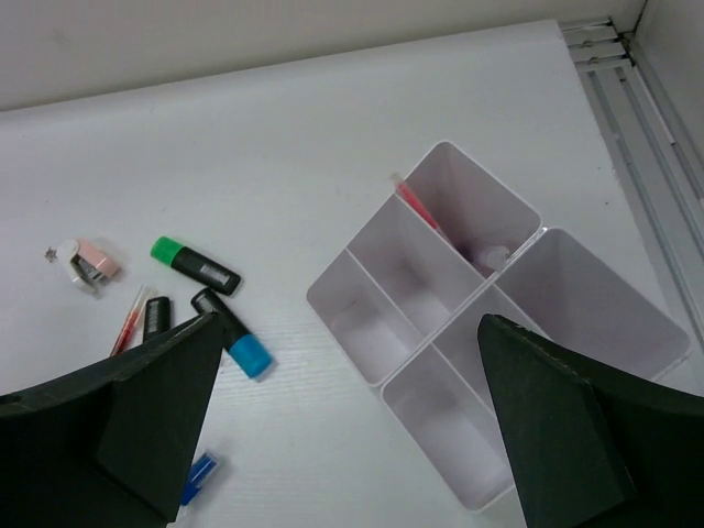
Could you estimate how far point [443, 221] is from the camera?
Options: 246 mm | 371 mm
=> 371 mm
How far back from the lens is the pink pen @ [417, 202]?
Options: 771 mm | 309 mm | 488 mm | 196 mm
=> 309 mm
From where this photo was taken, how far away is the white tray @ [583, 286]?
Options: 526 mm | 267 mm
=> 267 mm
